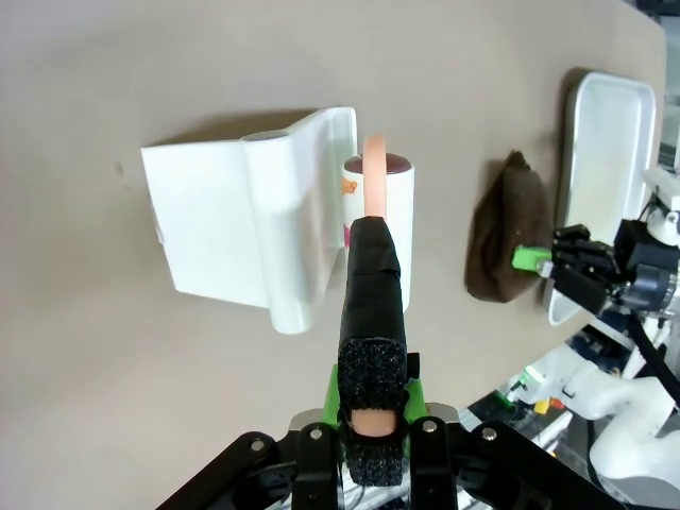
Compute the norm of the vector from the spot at (530, 126) to the white stand at (239, 227).
Options: 46.6 cm | 32.7 cm
32.7 cm
Find the distance between the lint roller at (381, 213) and the camera.
Options: 17.5 cm | 36.2 cm
17.5 cm
In this image, which is closer: the white stand at (239, 227) or the spot at (379, 166)?
Options: the spot at (379, 166) | the white stand at (239, 227)
the spot at (379, 166)
How far into the scene is the spot at (530, 126), counting from the camera?
Options: 56.7 cm | 36.3 cm
36.3 cm
